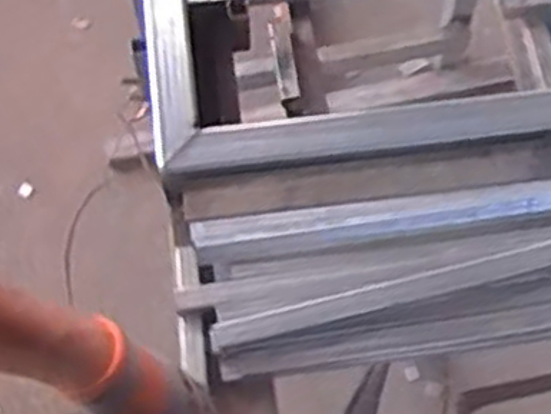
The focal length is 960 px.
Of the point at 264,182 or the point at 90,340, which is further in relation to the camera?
the point at 264,182

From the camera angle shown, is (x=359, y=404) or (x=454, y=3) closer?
(x=359, y=404)

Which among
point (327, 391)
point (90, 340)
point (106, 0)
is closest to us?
point (90, 340)

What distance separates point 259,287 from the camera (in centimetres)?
84.2

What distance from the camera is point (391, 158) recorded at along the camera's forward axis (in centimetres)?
87.5

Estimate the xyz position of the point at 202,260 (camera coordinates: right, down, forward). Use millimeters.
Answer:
(-64, 47, 844)

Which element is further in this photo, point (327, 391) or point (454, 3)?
point (454, 3)

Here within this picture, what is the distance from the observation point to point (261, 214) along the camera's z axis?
2.843 ft

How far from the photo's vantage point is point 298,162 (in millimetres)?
870

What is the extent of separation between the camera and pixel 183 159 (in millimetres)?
861

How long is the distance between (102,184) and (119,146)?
0.262 feet

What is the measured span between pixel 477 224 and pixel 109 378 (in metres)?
0.378

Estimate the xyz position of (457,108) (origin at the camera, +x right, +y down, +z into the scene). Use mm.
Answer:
(165, -90, 878)

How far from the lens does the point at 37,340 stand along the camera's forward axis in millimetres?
602

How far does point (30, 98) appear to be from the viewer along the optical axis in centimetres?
193.9

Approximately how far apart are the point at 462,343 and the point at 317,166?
0.651 ft

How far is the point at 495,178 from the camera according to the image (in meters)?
0.873

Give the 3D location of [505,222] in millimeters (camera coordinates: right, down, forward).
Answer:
(201, 13, 853)

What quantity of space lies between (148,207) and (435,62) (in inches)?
24.44

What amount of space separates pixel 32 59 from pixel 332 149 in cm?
128.6

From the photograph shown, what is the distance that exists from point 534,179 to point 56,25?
140.0cm

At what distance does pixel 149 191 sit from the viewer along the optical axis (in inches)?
72.33

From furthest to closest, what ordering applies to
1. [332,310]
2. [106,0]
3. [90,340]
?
1. [106,0]
2. [332,310]
3. [90,340]
